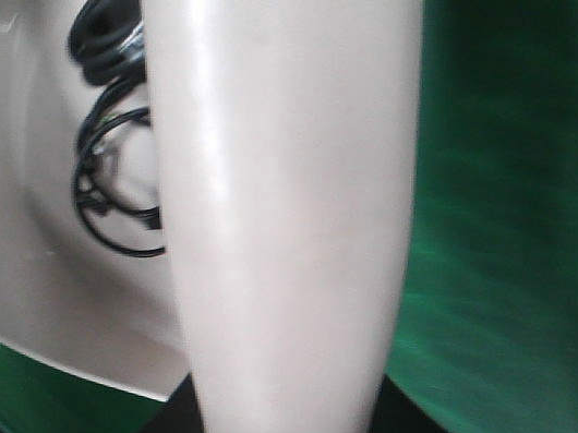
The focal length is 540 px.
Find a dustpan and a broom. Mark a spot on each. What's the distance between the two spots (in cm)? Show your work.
Dustpan: at (5, 240), depth ≈ 25.7 cm
Broom: at (284, 217), depth ≈ 7.2 cm
Difference across the image ≈ 12.9 cm
Depth difference = 25.7 - 7.2 = 18.5 cm
Total distance = √(difference across the image² + depth difference²) = √(12.9² + 18.5²) = 22.6 cm
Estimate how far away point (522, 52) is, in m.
0.20
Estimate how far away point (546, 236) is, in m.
0.22
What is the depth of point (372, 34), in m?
0.07
